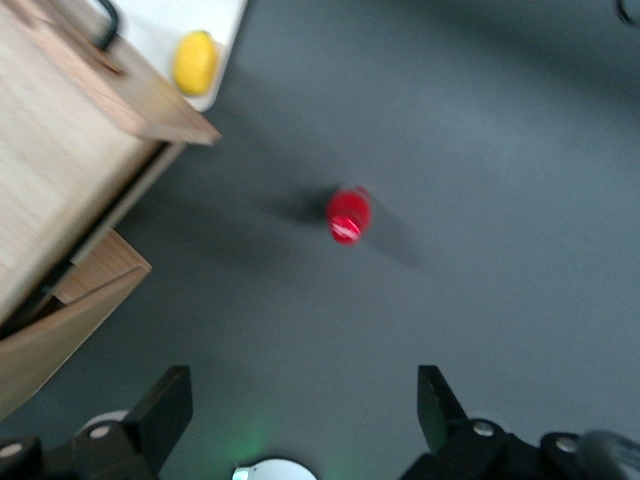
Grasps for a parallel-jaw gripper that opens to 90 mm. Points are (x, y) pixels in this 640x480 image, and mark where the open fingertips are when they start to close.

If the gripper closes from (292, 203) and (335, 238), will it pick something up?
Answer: No

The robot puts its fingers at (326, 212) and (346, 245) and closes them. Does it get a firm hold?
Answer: Yes

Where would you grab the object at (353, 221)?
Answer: [[324, 205], [370, 237]]

